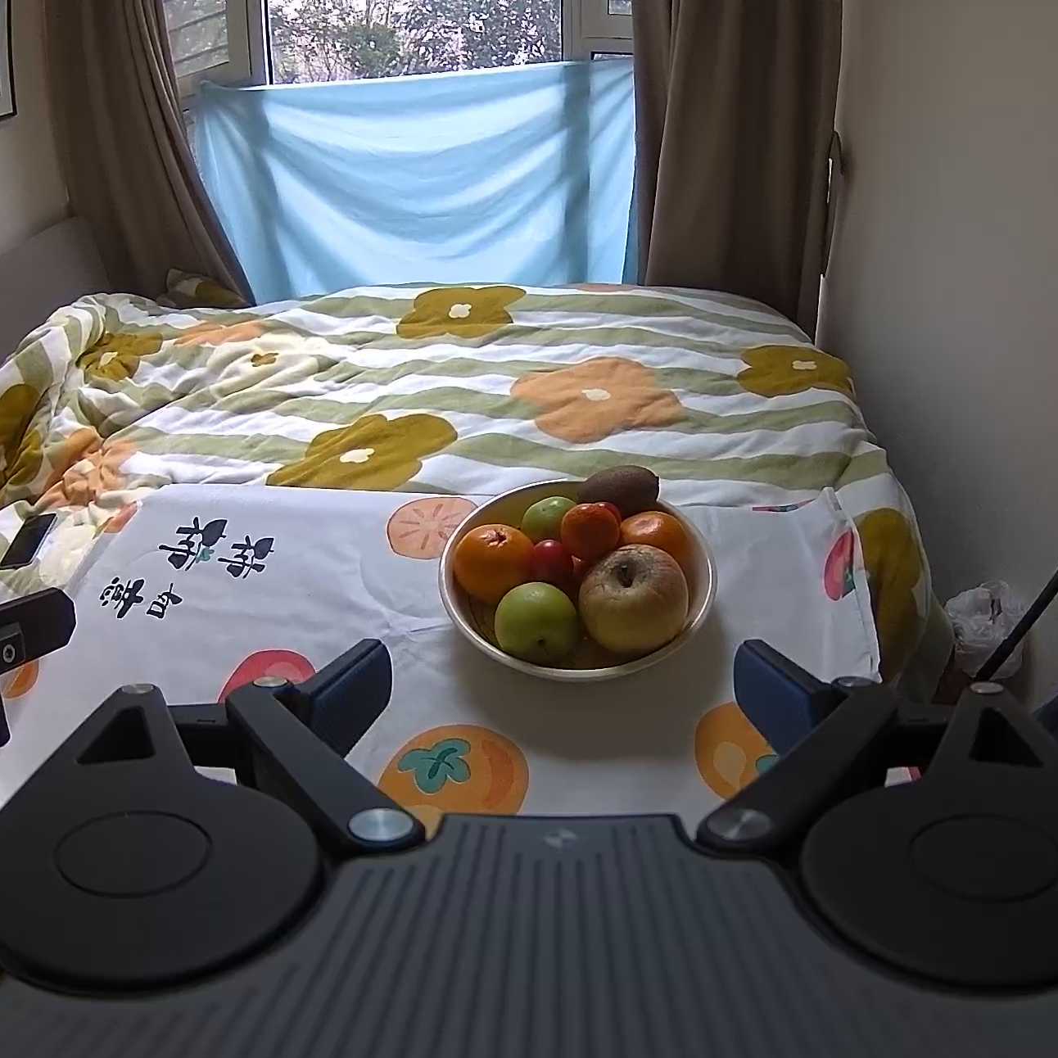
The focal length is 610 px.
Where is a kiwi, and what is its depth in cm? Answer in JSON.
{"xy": [620, 486], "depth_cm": 47.2}
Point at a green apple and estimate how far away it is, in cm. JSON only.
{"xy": [535, 621], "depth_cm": 38.1}
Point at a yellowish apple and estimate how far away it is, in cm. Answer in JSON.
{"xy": [634, 599], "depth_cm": 37.2}
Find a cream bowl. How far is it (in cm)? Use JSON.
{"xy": [702, 592], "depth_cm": 42.5}
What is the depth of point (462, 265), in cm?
167.5
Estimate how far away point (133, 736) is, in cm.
7.2
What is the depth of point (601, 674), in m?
0.367
